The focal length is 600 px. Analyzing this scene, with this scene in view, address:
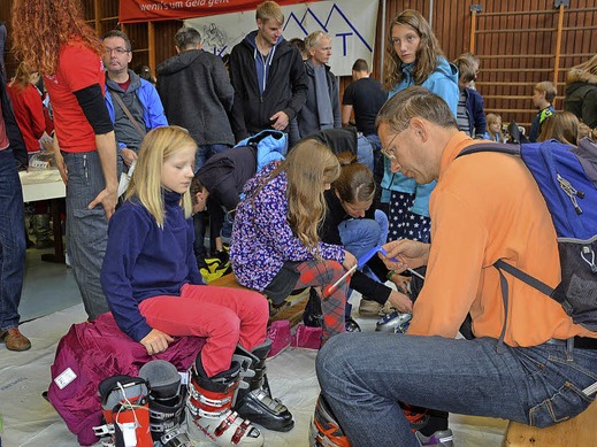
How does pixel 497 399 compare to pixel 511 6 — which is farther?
pixel 511 6

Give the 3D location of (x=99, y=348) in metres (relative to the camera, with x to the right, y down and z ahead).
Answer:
(-0.68, 0.43, 2.02)

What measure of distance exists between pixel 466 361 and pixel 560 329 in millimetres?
222

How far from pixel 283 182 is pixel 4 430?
56.0 inches

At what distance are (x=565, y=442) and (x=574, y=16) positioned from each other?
7.25m

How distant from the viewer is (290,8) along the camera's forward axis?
8479 millimetres

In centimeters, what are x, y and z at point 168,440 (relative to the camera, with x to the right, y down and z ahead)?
(-41, 68, 187)

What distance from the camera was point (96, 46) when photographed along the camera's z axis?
237cm

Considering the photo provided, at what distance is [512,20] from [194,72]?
5.28 meters

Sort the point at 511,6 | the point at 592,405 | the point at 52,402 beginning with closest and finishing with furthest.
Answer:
1. the point at 592,405
2. the point at 52,402
3. the point at 511,6

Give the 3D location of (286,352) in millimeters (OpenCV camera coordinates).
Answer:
(-55, 606, 2818)

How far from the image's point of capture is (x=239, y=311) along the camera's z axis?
6.98 ft

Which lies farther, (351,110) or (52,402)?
(351,110)

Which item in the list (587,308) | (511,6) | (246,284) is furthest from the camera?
(511,6)

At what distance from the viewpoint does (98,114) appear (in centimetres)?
235

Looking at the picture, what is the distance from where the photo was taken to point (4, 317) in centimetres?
280

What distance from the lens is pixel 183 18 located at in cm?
973

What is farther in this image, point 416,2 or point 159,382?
point 416,2

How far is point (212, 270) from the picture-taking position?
11.5ft

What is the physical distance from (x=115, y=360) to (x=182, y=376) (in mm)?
236

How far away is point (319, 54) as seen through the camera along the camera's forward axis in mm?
4592

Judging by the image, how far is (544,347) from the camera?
1406 millimetres

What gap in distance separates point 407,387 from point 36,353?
2004 millimetres
